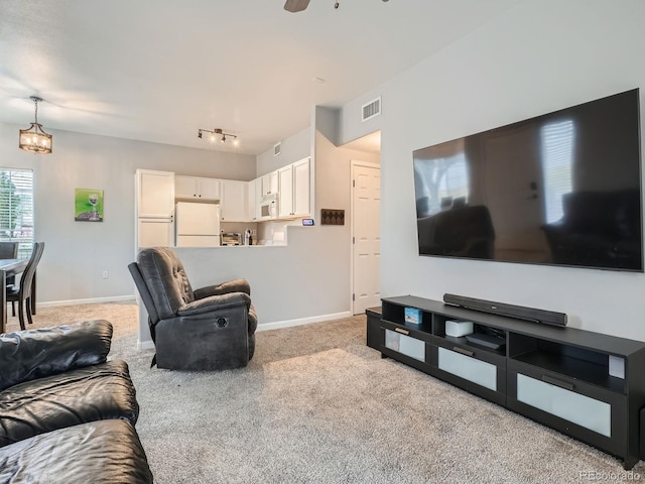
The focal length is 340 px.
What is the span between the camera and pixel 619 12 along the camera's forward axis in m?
2.03

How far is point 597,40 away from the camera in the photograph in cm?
213

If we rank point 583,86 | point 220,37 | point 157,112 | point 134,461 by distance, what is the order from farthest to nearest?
point 157,112 > point 220,37 > point 583,86 > point 134,461

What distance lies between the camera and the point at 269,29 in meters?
2.82

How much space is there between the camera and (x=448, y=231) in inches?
116

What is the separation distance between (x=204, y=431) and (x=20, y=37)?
11.6 feet

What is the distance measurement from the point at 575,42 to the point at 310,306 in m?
3.61

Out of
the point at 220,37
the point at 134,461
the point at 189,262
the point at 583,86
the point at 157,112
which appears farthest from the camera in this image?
the point at 157,112

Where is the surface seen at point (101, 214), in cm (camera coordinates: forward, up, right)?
(580, 47, -375)

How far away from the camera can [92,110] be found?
4629mm

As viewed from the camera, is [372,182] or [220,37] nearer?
[220,37]

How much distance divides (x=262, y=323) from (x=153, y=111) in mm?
3210

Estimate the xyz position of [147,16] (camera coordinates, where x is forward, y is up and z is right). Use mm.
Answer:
(2648, 1745, -1355)

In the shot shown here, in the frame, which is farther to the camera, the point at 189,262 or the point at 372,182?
the point at 372,182

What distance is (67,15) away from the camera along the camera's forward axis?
2.63 m

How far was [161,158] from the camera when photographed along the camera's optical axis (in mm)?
6234

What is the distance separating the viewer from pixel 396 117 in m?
3.67

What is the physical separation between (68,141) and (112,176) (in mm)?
805

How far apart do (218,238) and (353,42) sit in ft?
13.6

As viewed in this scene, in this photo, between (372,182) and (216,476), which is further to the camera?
(372,182)

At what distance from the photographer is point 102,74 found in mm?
3580

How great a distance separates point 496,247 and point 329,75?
8.02ft

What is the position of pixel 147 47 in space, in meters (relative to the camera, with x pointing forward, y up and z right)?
(3.08, 1.75, -1.57)
